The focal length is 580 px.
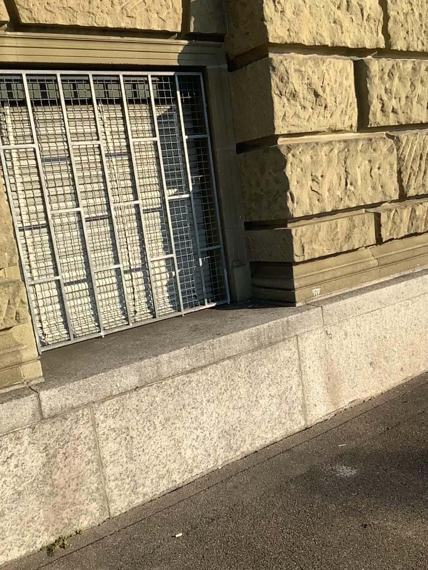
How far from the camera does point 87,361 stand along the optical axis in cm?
292

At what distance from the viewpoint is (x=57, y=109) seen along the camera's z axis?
3.33 metres

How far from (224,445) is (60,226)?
5.19 feet

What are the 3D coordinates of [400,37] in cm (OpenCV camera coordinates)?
(131, -174, 417)

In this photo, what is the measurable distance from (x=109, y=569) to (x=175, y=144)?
2.54 m

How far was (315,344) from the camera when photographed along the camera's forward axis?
3623 millimetres

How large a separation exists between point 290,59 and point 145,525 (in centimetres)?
277

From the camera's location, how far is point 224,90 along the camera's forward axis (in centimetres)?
383

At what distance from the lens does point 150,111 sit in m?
3.66

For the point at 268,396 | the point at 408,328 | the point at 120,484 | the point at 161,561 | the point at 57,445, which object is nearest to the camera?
the point at 161,561

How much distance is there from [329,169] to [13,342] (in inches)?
89.6

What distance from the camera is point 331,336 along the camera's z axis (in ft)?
12.2

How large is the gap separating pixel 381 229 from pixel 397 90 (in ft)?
3.25

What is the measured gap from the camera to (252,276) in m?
3.93

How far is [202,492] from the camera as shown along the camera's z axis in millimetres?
2928

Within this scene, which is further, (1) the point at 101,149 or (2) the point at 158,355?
(1) the point at 101,149

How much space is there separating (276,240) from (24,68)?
180 centimetres

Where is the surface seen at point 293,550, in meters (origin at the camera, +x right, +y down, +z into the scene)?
(0.33, 1.11, 2.41)

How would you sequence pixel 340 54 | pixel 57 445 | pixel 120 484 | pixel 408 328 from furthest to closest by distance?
1. pixel 408 328
2. pixel 340 54
3. pixel 120 484
4. pixel 57 445

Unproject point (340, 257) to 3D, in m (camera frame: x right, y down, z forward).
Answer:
(0.84, -0.19, 3.93)

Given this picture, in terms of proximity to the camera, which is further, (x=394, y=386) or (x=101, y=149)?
(x=394, y=386)

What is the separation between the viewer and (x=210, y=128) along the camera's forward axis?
12.7 feet
